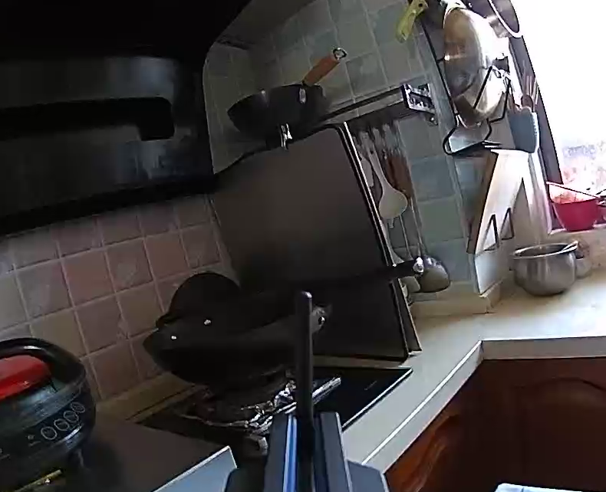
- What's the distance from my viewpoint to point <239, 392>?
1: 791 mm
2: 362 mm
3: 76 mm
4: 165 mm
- 1: 791 mm
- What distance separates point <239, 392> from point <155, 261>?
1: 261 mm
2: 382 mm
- 2: 382 mm
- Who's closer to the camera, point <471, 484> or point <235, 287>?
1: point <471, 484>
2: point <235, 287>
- 1: point <471, 484>
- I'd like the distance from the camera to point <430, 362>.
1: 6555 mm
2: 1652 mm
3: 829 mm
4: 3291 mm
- 3: 829 mm
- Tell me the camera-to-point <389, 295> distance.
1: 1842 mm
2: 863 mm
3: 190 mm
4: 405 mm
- 2: 863 mm
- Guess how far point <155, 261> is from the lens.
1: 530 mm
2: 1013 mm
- 2: 1013 mm
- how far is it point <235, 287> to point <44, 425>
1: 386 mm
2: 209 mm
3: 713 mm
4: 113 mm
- 3: 713 mm
